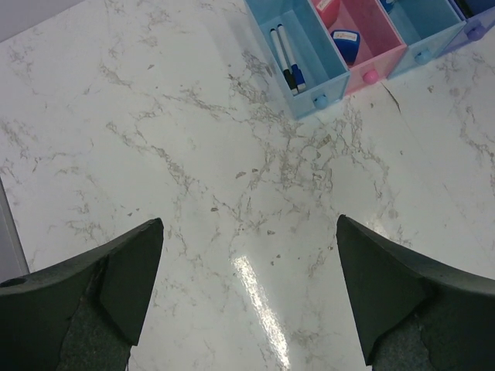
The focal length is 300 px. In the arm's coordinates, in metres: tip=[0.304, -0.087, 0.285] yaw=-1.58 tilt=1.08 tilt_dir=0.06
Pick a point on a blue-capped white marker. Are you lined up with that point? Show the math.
Blue-capped white marker: pixel (298, 75)
Going straight down, the gripper lands at: (276, 239)
Error right in the image ≈ 0.038 m
Error up in the image ≈ 0.230 m
Image right, in the arm's axes = (cos(yaw), sin(yaw)) = (cos(-1.58), sin(-1.58)) = (-0.009, -1.000)
Image up, in the arm's axes = (-sin(yaw), cos(yaw)) = (1.000, -0.009)
Move = error right · image right + error up · image up = 0.038 · (-0.009, -1.000) + 0.230 · (1.000, -0.009) = (0.230, -0.040) m
Target = tip + move = (0.304, -0.087) + (0.230, -0.040) = (0.534, -0.127) m
Distance to move = √(0.230² + (-0.040)²) = 0.233 m
Lined up (within 0.02 m)? 0.233 ≥ 0.02, so no
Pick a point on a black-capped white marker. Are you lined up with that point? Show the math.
Black-capped white marker: pixel (274, 34)
Going straight down, the gripper lands at: (276, 239)
Error right in the image ≈ 0.004 m
Error up in the image ≈ 0.302 m
Image right, in the arm's axes = (cos(yaw), sin(yaw)) = (cos(-1.58), sin(-1.58)) = (-0.009, -1.000)
Image up, in the arm's axes = (-sin(yaw), cos(yaw)) = (1.000, -0.009)
Move = error right · image right + error up · image up = 0.004 · (-0.009, -1.000) + 0.302 · (1.000, -0.009) = (0.302, -0.007) m
Target = tip + move = (0.304, -0.087) + (0.302, -0.007) = (0.606, -0.094) m
Distance to move = √(0.302² + (-0.007)²) = 0.302 m
Lined up (within 0.02 m)? 0.302 ≥ 0.02, so no
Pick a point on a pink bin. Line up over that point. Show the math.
Pink bin: pixel (375, 42)
Going straight down, the gripper lands at: (276, 239)
Error right in the image ≈ 0.144 m
Error up in the image ≈ 0.264 m
Image right, in the arm's axes = (cos(yaw), sin(yaw)) = (cos(-1.58), sin(-1.58)) = (-0.009, -1.000)
Image up, in the arm's axes = (-sin(yaw), cos(yaw)) = (1.000, -0.009)
Move = error right · image right + error up · image up = 0.144 · (-0.009, -1.000) + 0.264 · (1.000, -0.009) = (0.263, -0.146) m
Target = tip + move = (0.304, -0.087) + (0.263, -0.146) = (0.567, -0.233) m
Distance to move = √(0.263² + (-0.146)²) = 0.301 m
Lined up to begin with (within 0.02 m)? 0.301 ≥ 0.02, so no
